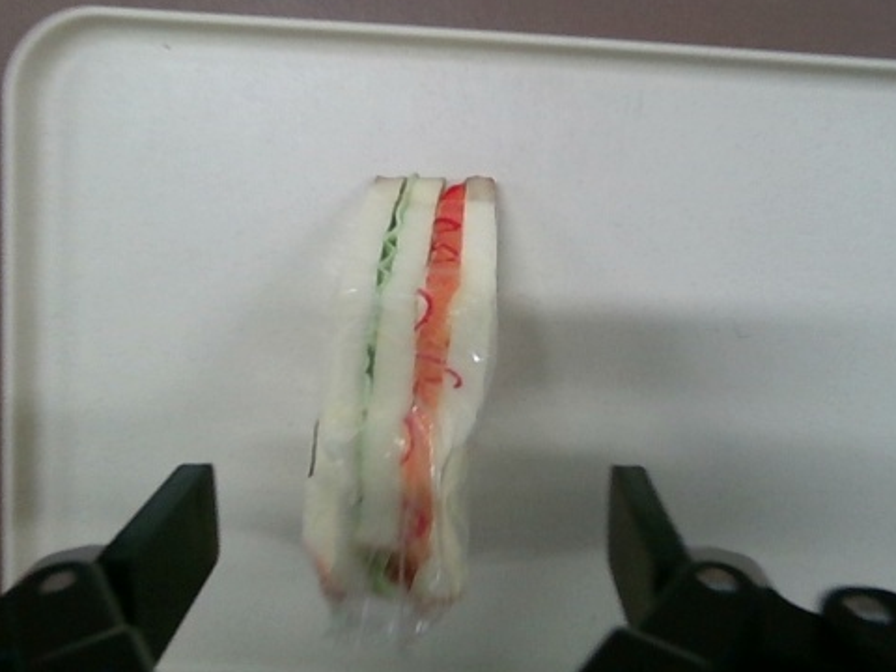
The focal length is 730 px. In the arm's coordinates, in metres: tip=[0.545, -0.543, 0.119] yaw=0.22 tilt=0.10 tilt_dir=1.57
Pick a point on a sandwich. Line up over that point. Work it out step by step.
Sandwich: at (411, 351)
Going straight down, the gripper lands at: (423, 438)
Error right in the picture ~ -0.004 m
Error up in the picture ~ 0.020 m
Picture right, in the arm's axes = (cos(yaw), sin(yaw)) = (cos(0.22), sin(0.22)) = (0.976, 0.218)
Picture up, in the arm's axes = (-sin(yaw), cos(yaw)) = (-0.218, 0.976)
Move = error right * picture right + error up * picture up = -0.004 * (0.976, 0.218) + 0.020 * (-0.218, 0.976) = (-0.008, 0.019) m
New position = tip + move = (0.545, -0.543) + (-0.008, 0.019) = (0.537, -0.524) m
Distance to move = sqrt((-0.008)**2 + 0.019**2) = 0.021 m
Lined up already (within 0.02 m)? 0.021 >= 0.02, so no
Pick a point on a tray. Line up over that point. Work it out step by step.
Tray: at (768, 256)
Going straight down, the gripper lands at: (423, 438)
Error right in the picture ~ 0.132 m
Error up in the picture ~ 0.040 m
Picture right, in the arm's axes = (cos(yaw), sin(yaw)) = (cos(0.22), sin(0.22)) = (0.976, 0.218)
Picture up, in the arm's axes = (-sin(yaw), cos(yaw)) = (-0.218, 0.976)
Move = error right * picture right + error up * picture up = 0.132 * (0.976, 0.218) + 0.040 * (-0.218, 0.976) = (0.120, 0.068) m
New position = tip + move = (0.545, -0.543) + (0.120, 0.068) = (0.665, -0.475) m
Distance to move = sqrt(0.120**2 + 0.068**2) = 0.138 m
Lined up already (within 0.02 m)? 0.138 >= 0.02, so no
